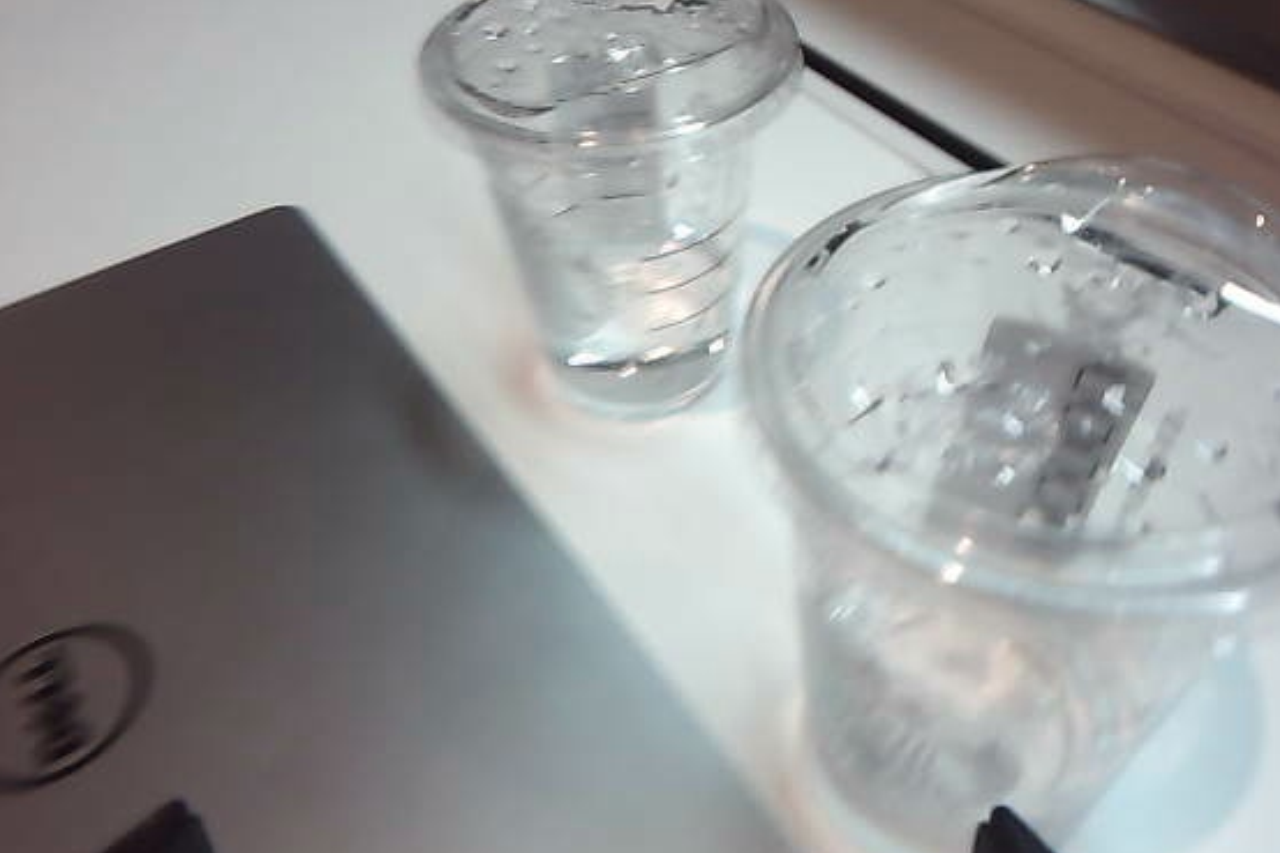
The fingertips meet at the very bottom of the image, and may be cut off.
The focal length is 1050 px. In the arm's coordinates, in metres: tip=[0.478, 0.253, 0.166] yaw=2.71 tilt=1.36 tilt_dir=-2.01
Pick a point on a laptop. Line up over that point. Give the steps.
Laptop: at (222, 581)
Spot straight below the gripper: below the picture
Offset right in the picture ≈ -0.109 m
Offset up in the picture ≈ 0.120 m
Picture right, in the arm's axes = (cos(yaw), sin(yaw)) = (cos(2.71), sin(2.71)) = (-0.908, 0.418)
Picture up, in the arm's axes = (-sin(yaw), cos(yaw)) = (-0.418, -0.908)
Move = offset right * picture right + offset up * picture up = -0.109 * (-0.908, 0.418) + 0.120 * (-0.418, -0.908) = (0.049, -0.155) m
Target = tip + move = (0.478, 0.253) + (0.049, -0.155) = (0.527, 0.098) m
Distance to move = sqrt(0.049^2 + (-0.155)^2) = 0.163 m
Lined up before moving (within 0.02 m)? 0.163 >= 0.02, so no
